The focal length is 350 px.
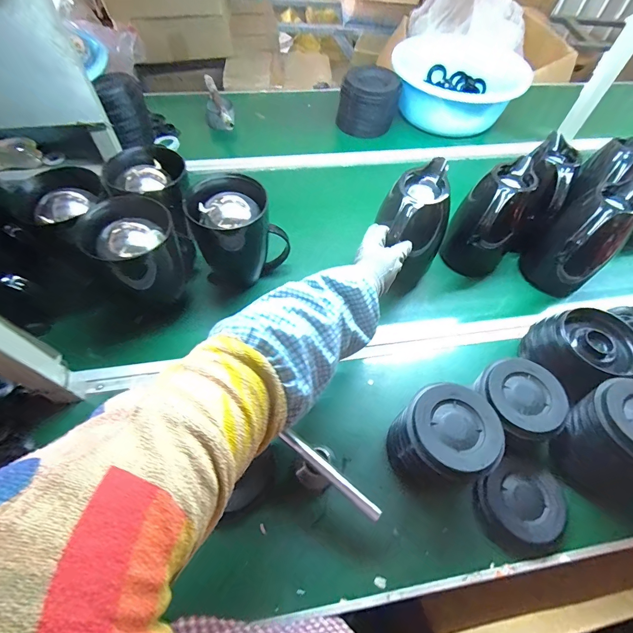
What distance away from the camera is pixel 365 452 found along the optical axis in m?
0.531

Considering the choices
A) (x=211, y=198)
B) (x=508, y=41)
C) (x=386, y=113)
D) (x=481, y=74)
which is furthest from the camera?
(x=508, y=41)

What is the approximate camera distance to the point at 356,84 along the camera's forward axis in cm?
89.2

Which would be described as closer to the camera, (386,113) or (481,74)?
(386,113)

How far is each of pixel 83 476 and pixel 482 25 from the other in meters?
1.945

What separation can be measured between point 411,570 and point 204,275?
1.915ft

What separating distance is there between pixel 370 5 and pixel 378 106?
5.554 feet

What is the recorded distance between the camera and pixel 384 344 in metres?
0.636

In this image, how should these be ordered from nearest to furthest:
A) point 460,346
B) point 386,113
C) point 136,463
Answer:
point 136,463 < point 460,346 < point 386,113

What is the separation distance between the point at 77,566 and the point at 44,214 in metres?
0.555

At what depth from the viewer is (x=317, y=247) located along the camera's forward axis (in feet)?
3.245

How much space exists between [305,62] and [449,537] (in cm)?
168.9

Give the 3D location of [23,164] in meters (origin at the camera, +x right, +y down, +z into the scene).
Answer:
(-0.669, -0.348, 0.790)

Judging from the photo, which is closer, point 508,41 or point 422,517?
point 422,517

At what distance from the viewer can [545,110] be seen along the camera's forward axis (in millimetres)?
972

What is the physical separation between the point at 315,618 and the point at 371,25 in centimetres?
278.5

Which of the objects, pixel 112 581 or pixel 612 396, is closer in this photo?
pixel 112 581

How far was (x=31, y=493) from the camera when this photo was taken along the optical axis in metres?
0.157

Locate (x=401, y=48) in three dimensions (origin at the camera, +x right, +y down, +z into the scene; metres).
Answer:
(0.247, -0.780, 1.006)

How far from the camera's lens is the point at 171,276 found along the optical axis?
2.018ft

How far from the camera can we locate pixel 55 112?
33.81 inches

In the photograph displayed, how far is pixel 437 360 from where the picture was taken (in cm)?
62.7

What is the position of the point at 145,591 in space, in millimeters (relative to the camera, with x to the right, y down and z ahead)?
(-83, 134, 168)
